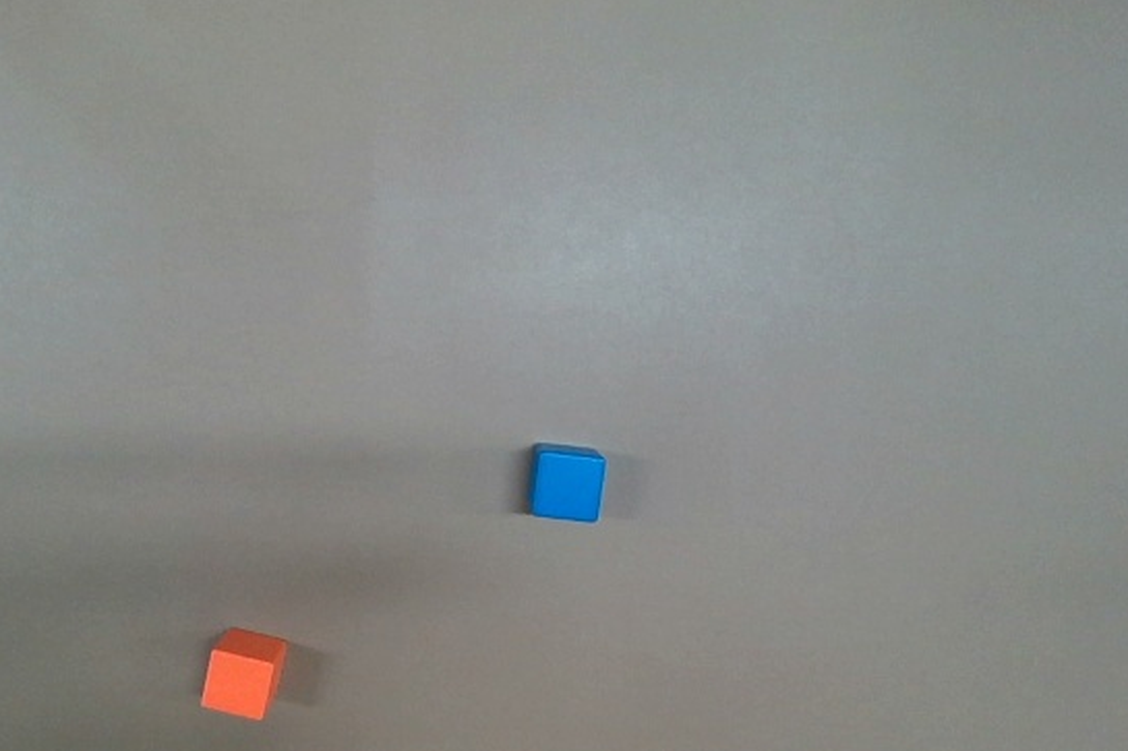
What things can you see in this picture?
A blue cube and an orange cube are on a plain grey surface.
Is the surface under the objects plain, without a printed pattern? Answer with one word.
Yes
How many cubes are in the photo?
There are two cubes.
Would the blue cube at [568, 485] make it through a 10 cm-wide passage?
yes
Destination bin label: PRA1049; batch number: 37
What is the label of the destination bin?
PRA1049
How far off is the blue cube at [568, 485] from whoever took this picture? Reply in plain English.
It's about 59.3 cm away.
